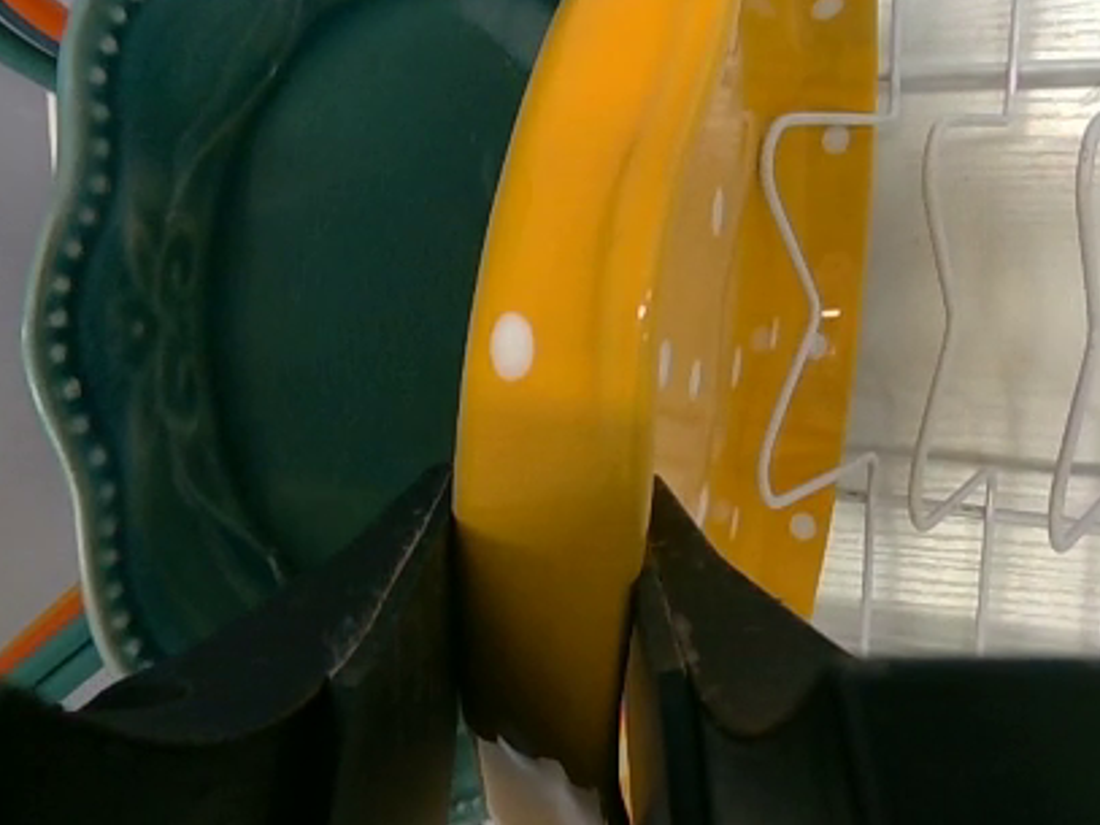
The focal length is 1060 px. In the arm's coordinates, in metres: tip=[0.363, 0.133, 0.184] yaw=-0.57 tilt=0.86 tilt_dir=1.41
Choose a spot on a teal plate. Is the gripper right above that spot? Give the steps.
Teal plate: at (301, 55)
Where the gripper would land: (716, 413)
Gap right in the image ≈ -0.047 m
Gap up in the image ≈ 0.064 m
Image right, in the arm's axes = (cos(yaw), sin(yaw)) = (cos(-0.57), sin(-0.57)) = (0.842, -0.540)
Image up, in the arm's axes = (-sin(yaw), cos(yaw)) = (0.540, 0.842)
Move = gap right × image right + gap up × image up = -0.047 × (0.842, -0.540) + 0.064 × (0.540, 0.842) = (-0.005, 0.079) m
Target = tip + move = (0.363, 0.133) + (-0.005, 0.079) = (0.358, 0.212) m
Distance to move = √((-0.005)² + 0.079²) = 0.079 m
Lined up (within 0.02 m)? 0.079 ≥ 0.02, so no
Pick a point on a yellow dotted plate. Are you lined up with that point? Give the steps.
Yellow dotted plate: at (641, 312)
Where the gripper would land: (716, 413)
Gap right in the image ≈ 0.026 m, ignoring height (the point only appears left of the landing spot because of the viewpoint)
Gap up in the image ≈ 0.028 m
Image right, in the arm's axes = (cos(yaw), sin(yaw)) = (cos(-0.57), sin(-0.57)) = (0.842, -0.540)
Image up, in the arm's axes = (-sin(yaw), cos(yaw)) = (0.540, 0.842)
Move = gap right × image right + gap up × image up = 0.026 × (0.842, -0.540) + 0.028 × (0.540, 0.842) = (0.037, 0.010) m
Target = tip + move = (0.363, 0.133) + (0.037, 0.010) = (0.400, 0.143) m
Distance to move = √(0.037² + 0.010²) = 0.038 m
Lined up (within 0.02 m)? 0.038 ≥ 0.02, so no
